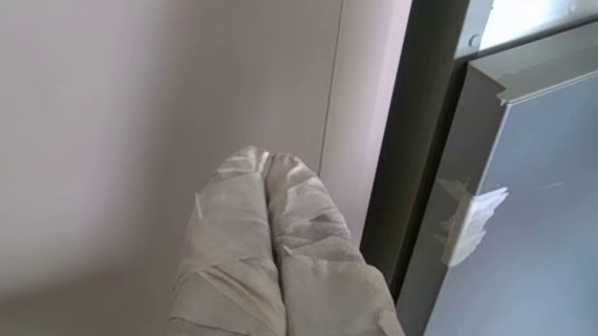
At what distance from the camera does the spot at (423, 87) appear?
About 25.1 in.

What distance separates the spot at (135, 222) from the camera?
About 21.2 in.

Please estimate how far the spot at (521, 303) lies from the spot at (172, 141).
About 21.2 in.

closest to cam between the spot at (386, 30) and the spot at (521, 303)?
The spot at (386, 30).

